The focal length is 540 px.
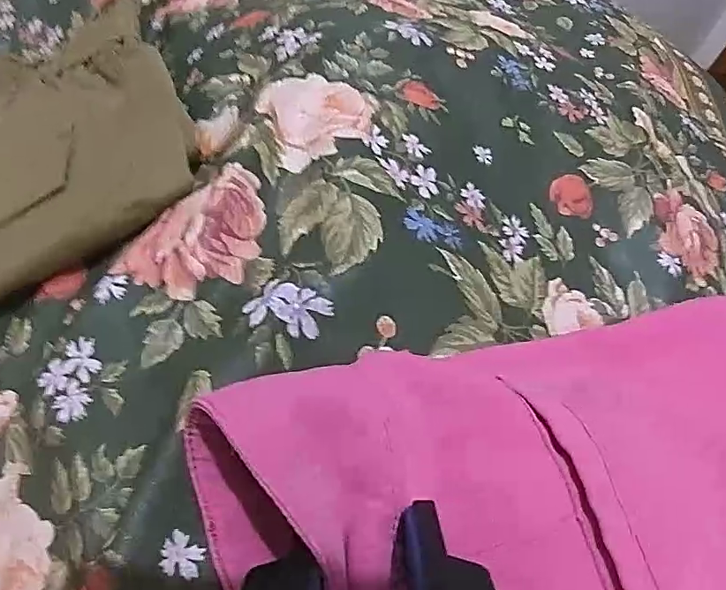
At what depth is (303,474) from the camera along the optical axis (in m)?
0.11

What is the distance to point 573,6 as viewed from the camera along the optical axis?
0.37m

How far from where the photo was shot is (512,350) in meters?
0.18

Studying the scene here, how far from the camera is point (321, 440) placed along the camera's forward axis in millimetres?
117

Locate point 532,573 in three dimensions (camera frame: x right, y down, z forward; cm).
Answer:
(4.2, 6.6, 11.5)

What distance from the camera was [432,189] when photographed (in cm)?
22.1

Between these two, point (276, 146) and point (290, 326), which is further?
point (276, 146)

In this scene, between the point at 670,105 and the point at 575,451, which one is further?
the point at 670,105

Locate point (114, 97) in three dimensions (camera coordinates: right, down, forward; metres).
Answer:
(-0.127, -0.107, 0.250)

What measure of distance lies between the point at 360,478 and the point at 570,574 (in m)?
0.06

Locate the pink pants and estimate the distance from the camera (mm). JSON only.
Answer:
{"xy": [673, 478], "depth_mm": 157}

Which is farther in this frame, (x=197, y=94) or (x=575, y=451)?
(x=197, y=94)

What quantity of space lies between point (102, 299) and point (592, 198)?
229mm

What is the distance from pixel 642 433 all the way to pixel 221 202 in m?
0.17

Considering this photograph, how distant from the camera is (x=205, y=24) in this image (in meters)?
0.30

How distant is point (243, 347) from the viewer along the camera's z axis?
15.0cm

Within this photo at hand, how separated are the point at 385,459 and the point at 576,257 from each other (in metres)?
0.16

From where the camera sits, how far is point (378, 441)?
0.398ft
